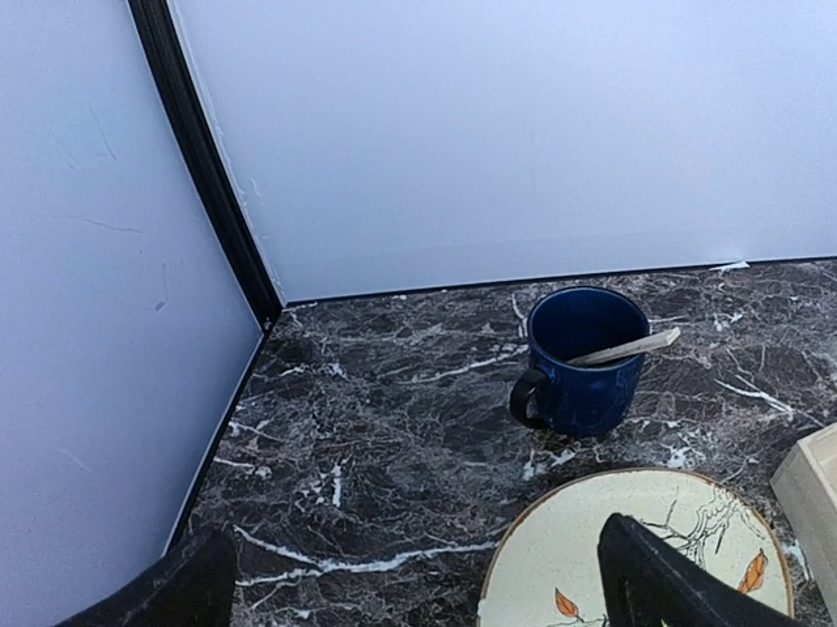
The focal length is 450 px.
How far left/right must the TCP travel to sit in line with the plate at (542, 581)? A rough figure will do. Write numbers in words.
Right: eight centimetres
how far ahead of the gripper tips is the plate at (542, 581) along its axis
A rough figure will do. Write numbers in words.
Eight centimetres
From the hand camera, give the plate at (542, 581)'s vertical offset from the gripper centerline. A rough figure will do. Write numbers in words.
Down: fifteen centimetres
